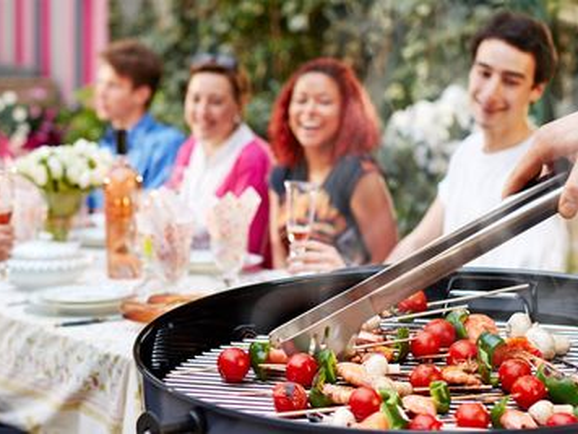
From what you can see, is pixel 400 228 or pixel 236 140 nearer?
pixel 236 140

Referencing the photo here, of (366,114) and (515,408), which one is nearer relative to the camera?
(515,408)

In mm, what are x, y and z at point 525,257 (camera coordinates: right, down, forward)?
(572, 98, 2776)

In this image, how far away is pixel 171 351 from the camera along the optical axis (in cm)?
185

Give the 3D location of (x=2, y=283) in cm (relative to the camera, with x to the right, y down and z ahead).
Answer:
(-75, 17, 293)

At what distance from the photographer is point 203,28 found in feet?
23.5

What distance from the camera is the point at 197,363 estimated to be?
1.87 m

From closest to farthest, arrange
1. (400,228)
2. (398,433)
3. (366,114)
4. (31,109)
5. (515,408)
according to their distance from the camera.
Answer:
(398,433), (515,408), (366,114), (400,228), (31,109)

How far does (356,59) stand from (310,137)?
247 cm

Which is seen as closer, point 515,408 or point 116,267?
point 515,408

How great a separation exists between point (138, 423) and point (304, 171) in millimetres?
2325

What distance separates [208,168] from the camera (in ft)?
13.2

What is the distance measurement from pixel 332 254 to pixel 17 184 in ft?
3.48

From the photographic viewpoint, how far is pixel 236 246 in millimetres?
2745

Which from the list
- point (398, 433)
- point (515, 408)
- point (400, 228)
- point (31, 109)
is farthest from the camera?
point (31, 109)

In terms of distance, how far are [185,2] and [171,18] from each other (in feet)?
0.85

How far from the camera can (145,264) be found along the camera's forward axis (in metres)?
2.85

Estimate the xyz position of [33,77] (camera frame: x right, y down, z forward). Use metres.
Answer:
(-2.36, -1.29, 10.40)

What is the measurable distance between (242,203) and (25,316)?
0.58m

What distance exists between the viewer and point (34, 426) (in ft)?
8.23

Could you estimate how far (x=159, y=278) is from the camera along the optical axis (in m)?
2.73

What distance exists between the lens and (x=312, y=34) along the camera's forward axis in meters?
6.57

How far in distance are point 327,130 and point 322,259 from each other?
0.96 metres
